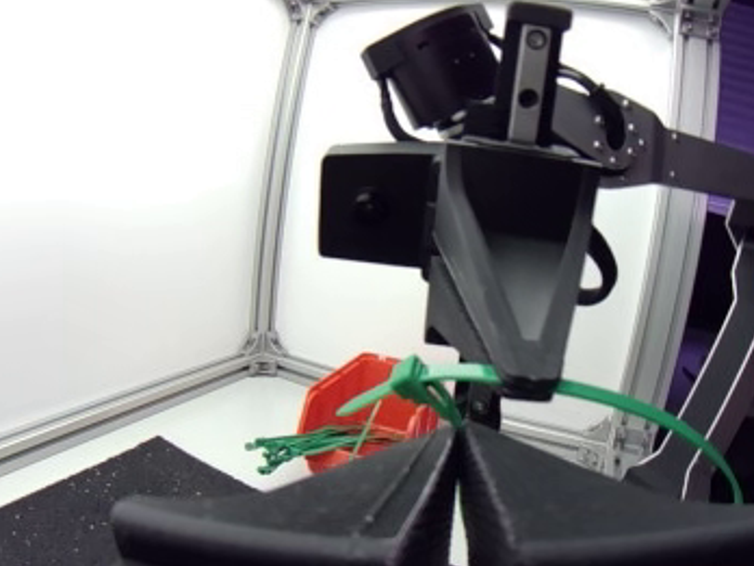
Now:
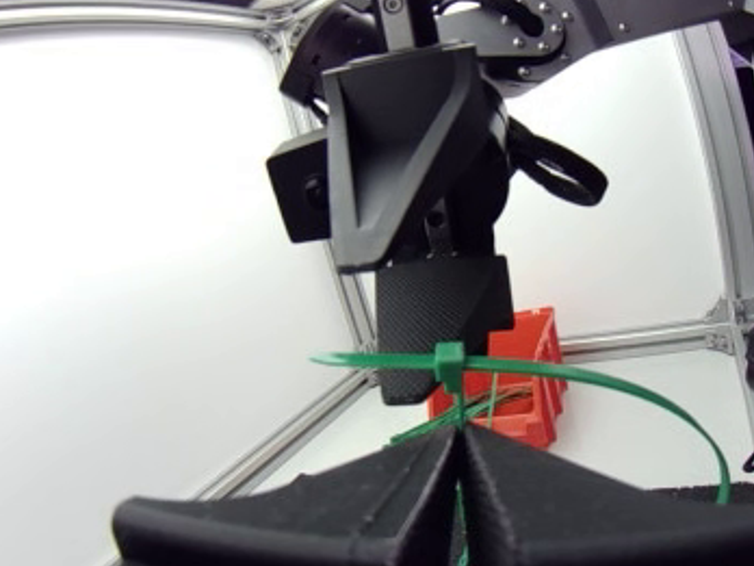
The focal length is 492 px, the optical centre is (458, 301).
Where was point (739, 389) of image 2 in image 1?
hidden
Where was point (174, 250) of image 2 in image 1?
[122, 172]
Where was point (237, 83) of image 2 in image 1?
[248, 36]
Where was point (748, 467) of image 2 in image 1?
out of view
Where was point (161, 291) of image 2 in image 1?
[94, 207]
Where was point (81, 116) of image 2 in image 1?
[96, 2]
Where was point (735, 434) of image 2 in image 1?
hidden
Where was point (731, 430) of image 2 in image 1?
hidden
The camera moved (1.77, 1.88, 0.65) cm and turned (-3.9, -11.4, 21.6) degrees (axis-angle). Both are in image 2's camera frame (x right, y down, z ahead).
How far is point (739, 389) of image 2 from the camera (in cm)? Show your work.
Same point in image 1: hidden, so can't triangulate
Estimated depth: about 57.5 cm
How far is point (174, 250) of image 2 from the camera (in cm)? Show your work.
Same point in image 1: (122, 172)
Lens distortion: too large to triangulate
Estimated depth: about 65.6 cm
